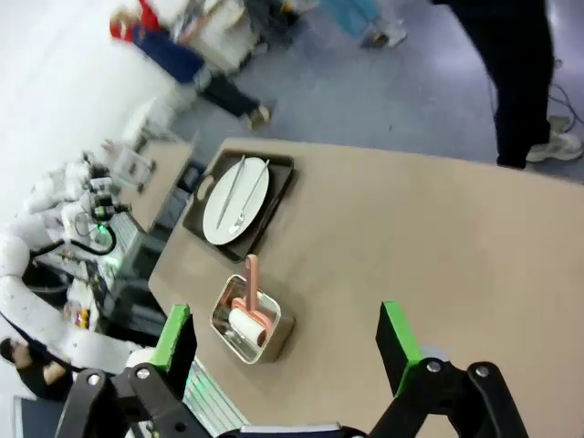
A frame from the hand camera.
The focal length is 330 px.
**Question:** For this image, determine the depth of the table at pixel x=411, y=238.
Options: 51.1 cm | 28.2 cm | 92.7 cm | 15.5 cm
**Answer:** 51.1 cm

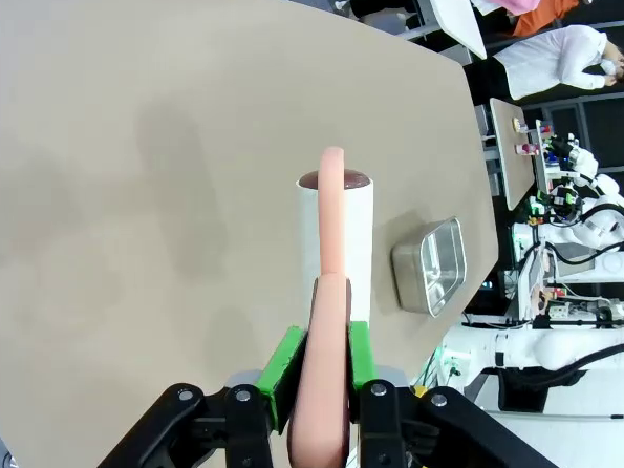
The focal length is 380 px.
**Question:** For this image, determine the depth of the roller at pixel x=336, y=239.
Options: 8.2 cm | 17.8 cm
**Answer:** 17.8 cm

